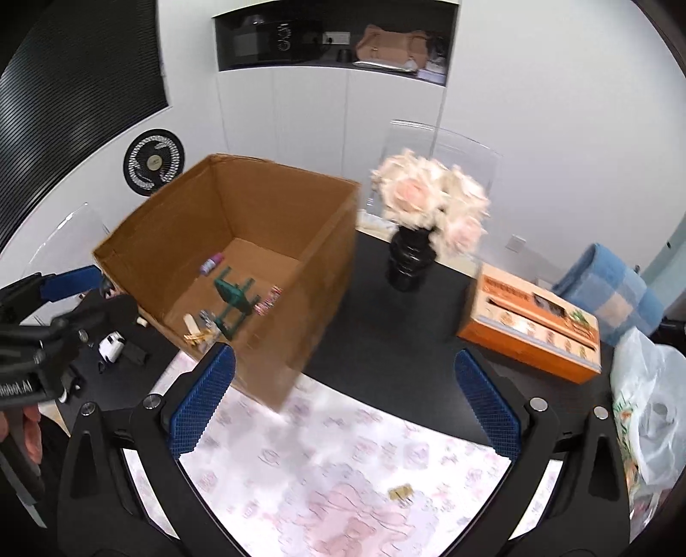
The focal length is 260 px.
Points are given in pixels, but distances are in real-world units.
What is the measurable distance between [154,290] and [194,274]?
0.101 metres

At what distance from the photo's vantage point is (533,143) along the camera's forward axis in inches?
30.34

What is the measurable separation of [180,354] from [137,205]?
1.179m

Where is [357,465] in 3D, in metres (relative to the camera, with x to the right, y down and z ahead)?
(0.020, 0.275, 0.300)

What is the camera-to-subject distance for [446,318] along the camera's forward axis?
0.459m

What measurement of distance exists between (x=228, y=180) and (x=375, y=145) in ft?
2.954

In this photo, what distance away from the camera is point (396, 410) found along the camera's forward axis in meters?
0.355

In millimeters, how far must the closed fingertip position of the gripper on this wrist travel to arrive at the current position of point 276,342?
134

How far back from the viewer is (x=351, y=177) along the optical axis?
1329 mm

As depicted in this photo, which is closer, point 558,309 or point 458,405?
point 458,405

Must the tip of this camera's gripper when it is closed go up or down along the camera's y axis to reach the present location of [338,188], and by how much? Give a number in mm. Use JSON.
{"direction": "up", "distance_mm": 147}

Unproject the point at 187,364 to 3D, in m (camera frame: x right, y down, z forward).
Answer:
(-0.269, 0.161, 0.376)

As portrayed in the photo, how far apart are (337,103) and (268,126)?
0.455 metres

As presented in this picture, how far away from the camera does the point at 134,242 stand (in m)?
0.315

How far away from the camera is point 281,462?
296 mm

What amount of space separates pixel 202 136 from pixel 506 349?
1.741 m

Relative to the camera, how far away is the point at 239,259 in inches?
20.05

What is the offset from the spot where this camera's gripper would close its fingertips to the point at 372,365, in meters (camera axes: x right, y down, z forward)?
(0.045, 0.114, 0.271)

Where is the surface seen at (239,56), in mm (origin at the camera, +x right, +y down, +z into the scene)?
(-586, -1205, 1027)

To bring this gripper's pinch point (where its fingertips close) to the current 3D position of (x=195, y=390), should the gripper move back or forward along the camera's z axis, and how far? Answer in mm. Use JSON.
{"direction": "back", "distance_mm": 55}

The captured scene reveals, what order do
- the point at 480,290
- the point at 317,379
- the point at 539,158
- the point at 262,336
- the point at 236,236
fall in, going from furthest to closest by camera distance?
the point at 539,158 → the point at 236,236 → the point at 480,290 → the point at 317,379 → the point at 262,336

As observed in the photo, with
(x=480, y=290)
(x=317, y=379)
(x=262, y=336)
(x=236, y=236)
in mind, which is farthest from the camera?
(x=236, y=236)

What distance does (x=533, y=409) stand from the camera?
0.062 meters

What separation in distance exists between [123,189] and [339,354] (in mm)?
1342

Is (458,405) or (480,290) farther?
(480,290)

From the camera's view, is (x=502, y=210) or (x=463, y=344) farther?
(x=502, y=210)

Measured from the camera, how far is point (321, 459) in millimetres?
304
